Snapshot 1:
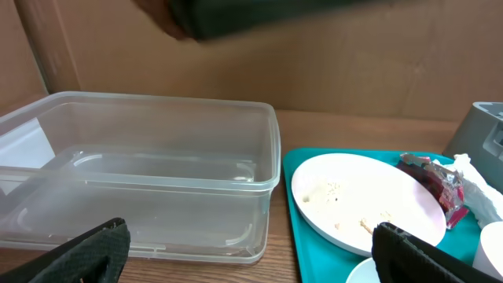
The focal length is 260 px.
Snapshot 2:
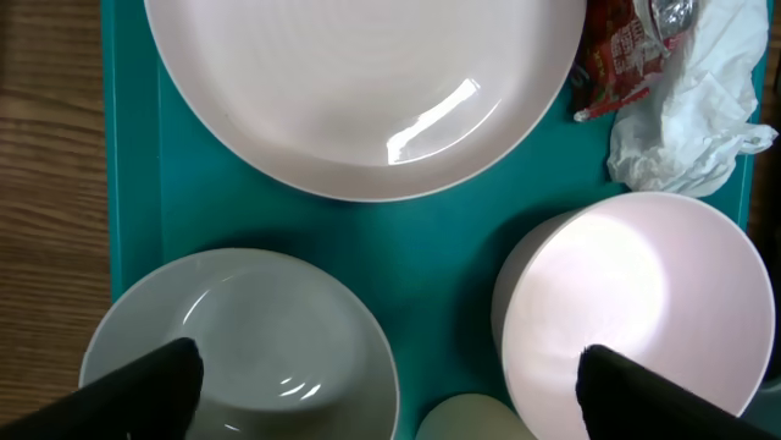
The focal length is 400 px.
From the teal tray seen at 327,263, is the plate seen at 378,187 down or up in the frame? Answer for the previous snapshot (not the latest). Up
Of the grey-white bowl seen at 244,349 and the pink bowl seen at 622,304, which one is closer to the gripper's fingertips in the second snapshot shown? The grey-white bowl
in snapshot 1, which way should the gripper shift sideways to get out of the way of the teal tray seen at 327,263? Left
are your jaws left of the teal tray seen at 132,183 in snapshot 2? No
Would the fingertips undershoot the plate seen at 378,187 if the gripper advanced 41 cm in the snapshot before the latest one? No
